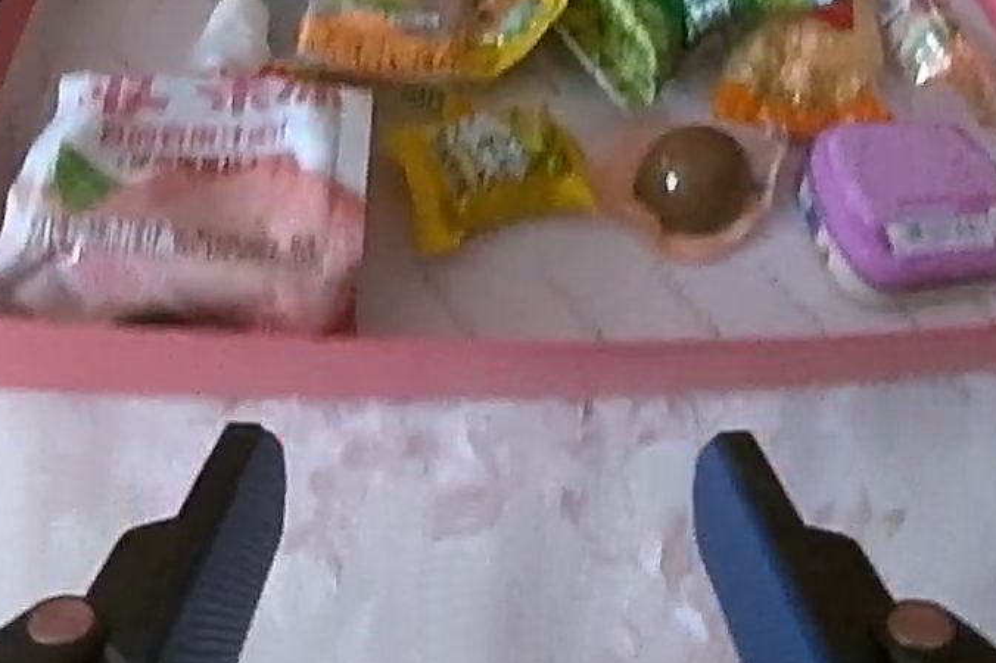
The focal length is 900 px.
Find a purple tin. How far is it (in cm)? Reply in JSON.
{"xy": [918, 208], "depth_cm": 19.7}
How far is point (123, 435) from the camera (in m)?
0.16
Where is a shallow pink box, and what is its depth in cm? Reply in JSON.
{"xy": [522, 355], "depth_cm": 15.7}
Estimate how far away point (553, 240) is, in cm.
20.1
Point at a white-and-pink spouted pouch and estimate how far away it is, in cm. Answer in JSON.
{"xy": [189, 189], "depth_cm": 16.1}
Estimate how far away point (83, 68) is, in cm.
21.5
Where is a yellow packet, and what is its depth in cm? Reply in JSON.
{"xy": [482, 173], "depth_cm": 19.0}
